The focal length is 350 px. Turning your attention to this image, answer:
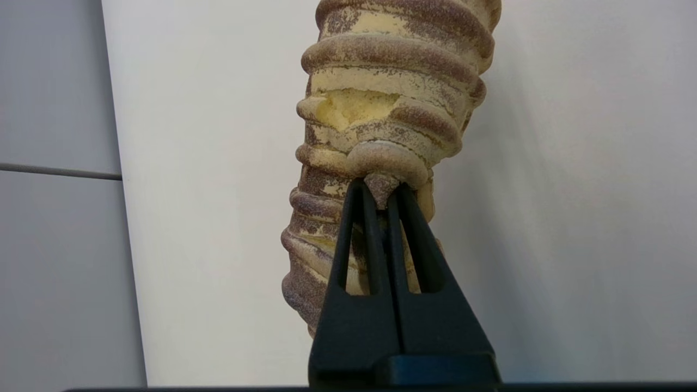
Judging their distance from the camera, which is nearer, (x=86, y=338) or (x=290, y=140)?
(x=290, y=140)

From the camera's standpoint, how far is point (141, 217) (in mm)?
320

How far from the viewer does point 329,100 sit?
11.6 cm

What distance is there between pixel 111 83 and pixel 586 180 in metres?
0.414

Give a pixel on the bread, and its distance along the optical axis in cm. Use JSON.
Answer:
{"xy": [389, 70], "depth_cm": 10.7}

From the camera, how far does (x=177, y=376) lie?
0.290 meters

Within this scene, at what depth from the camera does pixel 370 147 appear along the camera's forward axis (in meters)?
0.105

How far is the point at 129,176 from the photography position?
330 mm

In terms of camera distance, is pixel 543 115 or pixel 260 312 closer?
pixel 543 115

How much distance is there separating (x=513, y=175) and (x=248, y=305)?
200mm

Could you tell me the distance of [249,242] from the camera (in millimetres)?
261

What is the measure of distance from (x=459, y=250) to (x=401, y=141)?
4.15 inches

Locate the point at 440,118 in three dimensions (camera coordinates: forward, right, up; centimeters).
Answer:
(10.7, 2.6, 2.5)

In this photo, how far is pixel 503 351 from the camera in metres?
0.180

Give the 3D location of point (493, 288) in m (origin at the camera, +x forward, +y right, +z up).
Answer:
(0.183, 0.073, -0.046)

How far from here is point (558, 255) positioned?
0.559 ft

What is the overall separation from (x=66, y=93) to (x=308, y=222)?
321 millimetres

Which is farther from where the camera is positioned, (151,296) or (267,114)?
(151,296)
